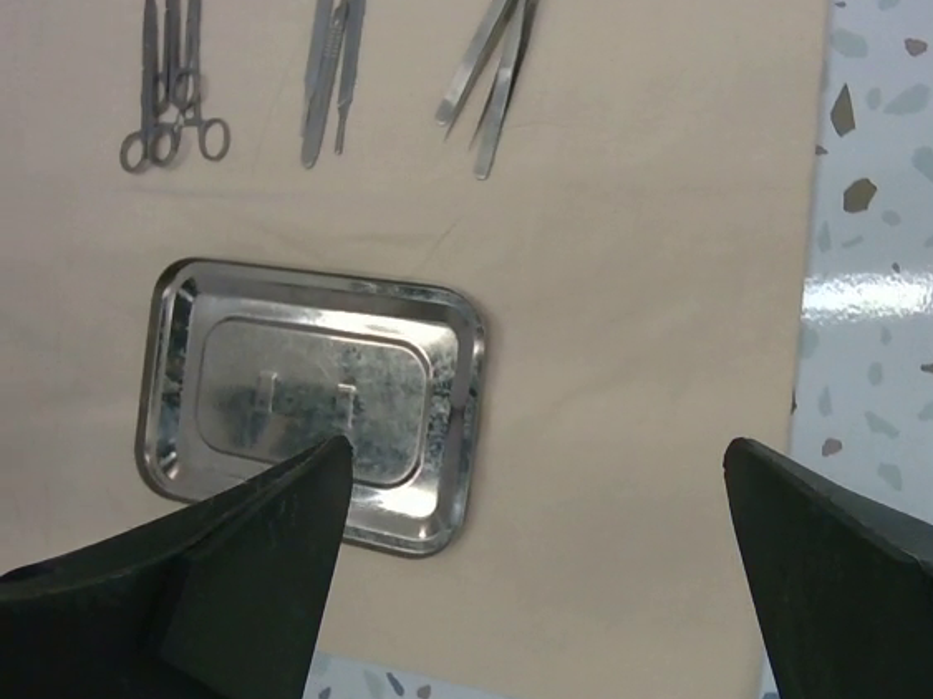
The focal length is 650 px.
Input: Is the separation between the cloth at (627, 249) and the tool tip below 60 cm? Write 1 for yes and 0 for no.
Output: 1
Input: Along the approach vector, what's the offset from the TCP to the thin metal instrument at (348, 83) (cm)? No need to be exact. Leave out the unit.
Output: 33
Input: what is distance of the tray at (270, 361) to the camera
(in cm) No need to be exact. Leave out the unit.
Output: 43
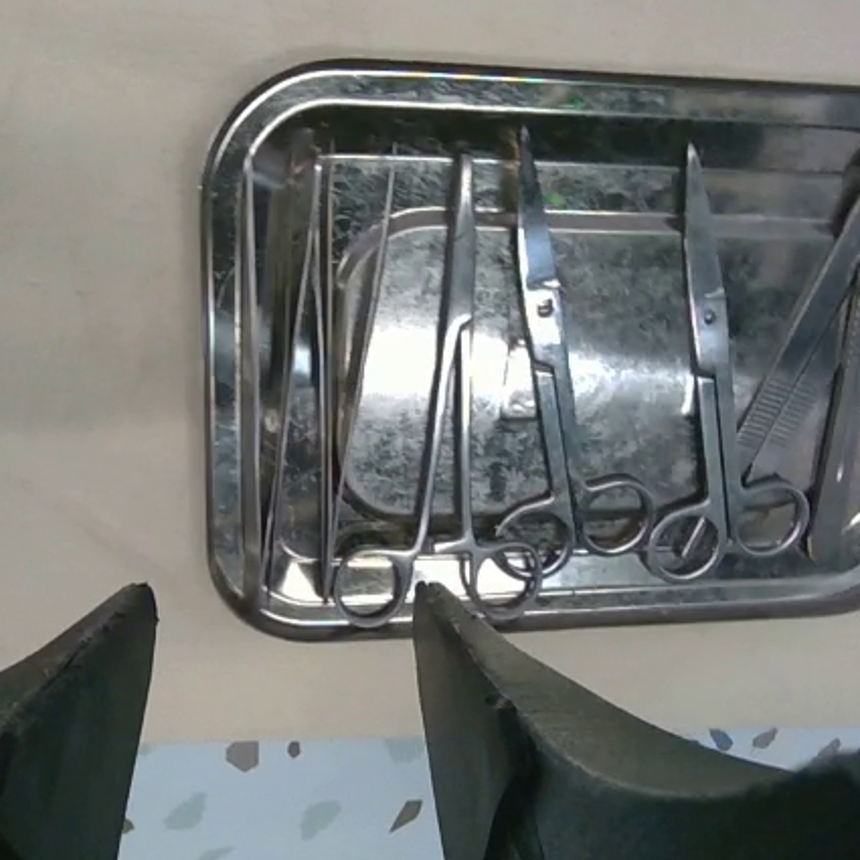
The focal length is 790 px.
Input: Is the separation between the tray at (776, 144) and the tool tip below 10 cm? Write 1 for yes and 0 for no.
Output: 0
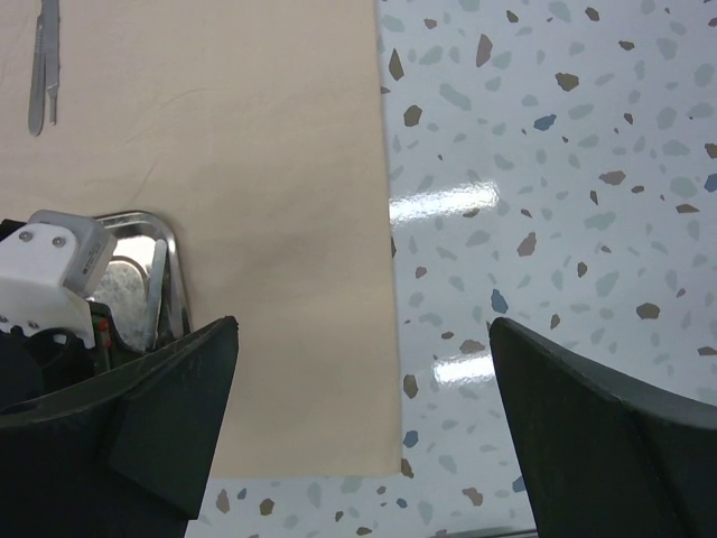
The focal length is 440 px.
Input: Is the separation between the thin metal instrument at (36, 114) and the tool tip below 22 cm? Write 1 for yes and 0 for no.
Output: 0
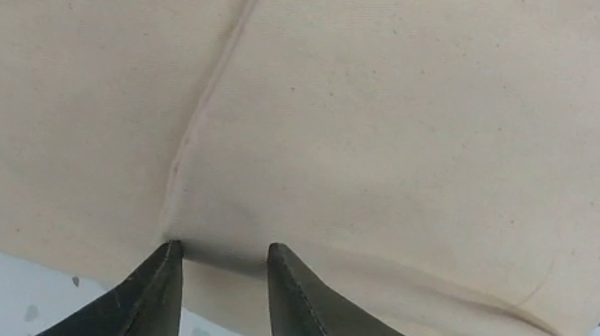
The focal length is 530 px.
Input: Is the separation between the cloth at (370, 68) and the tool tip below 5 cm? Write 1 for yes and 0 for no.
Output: 0
